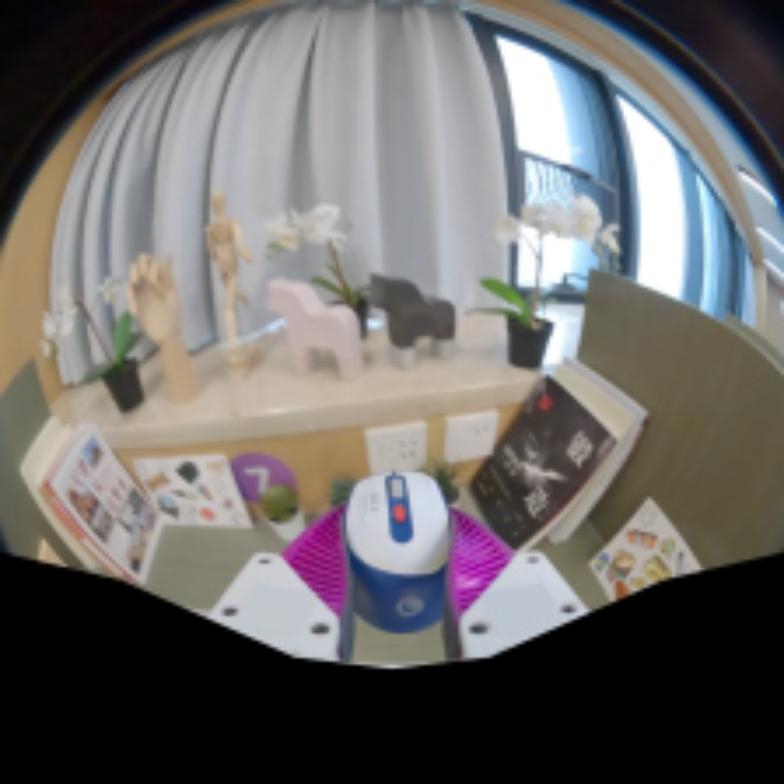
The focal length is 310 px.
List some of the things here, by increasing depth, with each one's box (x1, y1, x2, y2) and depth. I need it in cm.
- white orchid plant: [476, 196, 620, 329]; 29.7 cm
- white book: [550, 357, 648, 542]; 31.5 cm
- wooden hand model: [126, 256, 200, 402]; 32.9 cm
- black book: [469, 378, 616, 550]; 38.6 cm
- small potted cactus: [259, 483, 304, 542]; 41.8 cm
- wooden mannequin figure: [206, 192, 252, 364]; 42.1 cm
- purple round sign: [231, 452, 298, 504]; 43.0 cm
- small potted cactus: [329, 476, 357, 508]; 43.0 cm
- pink horse figurine: [266, 280, 364, 378]; 43.1 cm
- white orchid plant: [266, 203, 368, 308]; 43.7 cm
- small potted cactus: [424, 458, 458, 508]; 44.2 cm
- black horse figurine: [371, 273, 455, 368]; 44.7 cm

